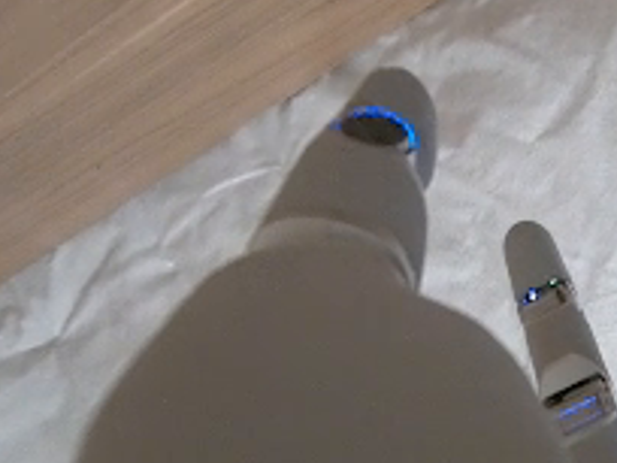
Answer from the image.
Operator: For this image, determine the depth of the point at column 503, row 143. I need it in cm. Round it. Just the number.
Robot: 47
Operator: For this image, determine the depth of the point at column 279, row 25. I need it in cm. Round it. Just the number.
Robot: 44
Operator: For this image, determine the depth of the point at column 273, row 155. I need it in cm. Round it. Just the number.
Robot: 55
Operator: For this image, determine the depth of the point at column 594, row 28. I need it in cm. Round it. Just the number.
Robot: 44
Operator: For this image, determine the depth of the point at column 7, row 252. I need it in cm. Round it. Just the number.
Robot: 58
Operator: For this image, determine the depth of the point at column 376, row 65. I need it in cm. Round it. Just the number.
Robot: 52
